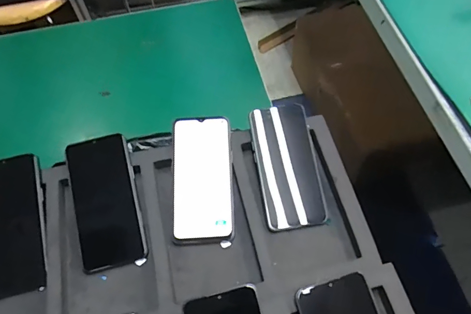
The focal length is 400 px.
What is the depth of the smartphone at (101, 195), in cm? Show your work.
Edge pixels: (93, 138), (116, 267)
True size parallel to the image plane ≈ 15.9 cm
Size in pixels = sqrt((116 - 93)^2 + (267 - 138)^2) = 131 px
Depth = focal length * true size / size in pixels = 400 * 15.9 / 131 = 48.5 cm
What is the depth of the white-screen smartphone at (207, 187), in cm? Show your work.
Edge pixels: (204, 117), (204, 241)
True size parallel to the image plane ≈ 15.6 cm
Size in pixels = 241 - 117 = 124 px
Depth = focal length * true size / size in pixels = 400 * 15.6 / 124 = 50.3 cm
